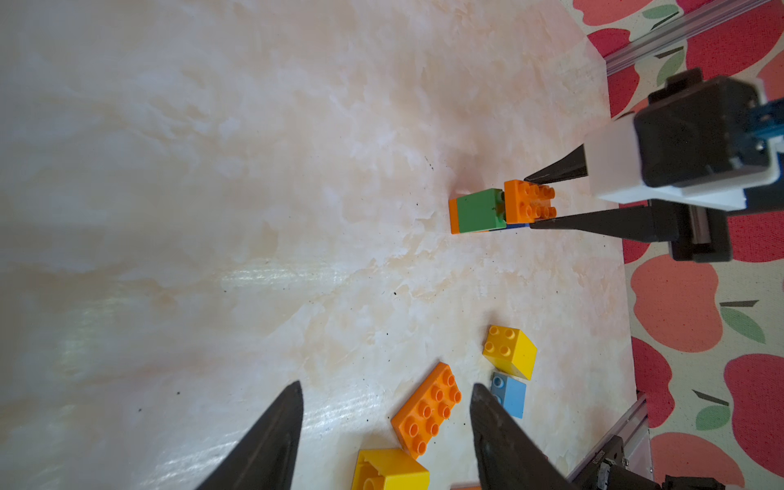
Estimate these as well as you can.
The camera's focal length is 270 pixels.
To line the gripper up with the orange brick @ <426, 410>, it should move 1.2 inches to the right and 4.7 inches down.
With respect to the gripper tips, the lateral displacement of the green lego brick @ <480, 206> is 3.2 inches to the right.
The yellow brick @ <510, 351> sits 8.1 inches from the gripper's fingertips.
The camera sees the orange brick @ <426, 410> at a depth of 8.3 inches.
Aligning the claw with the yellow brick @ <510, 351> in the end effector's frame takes 4.6 inches to the right and 4.6 inches down.
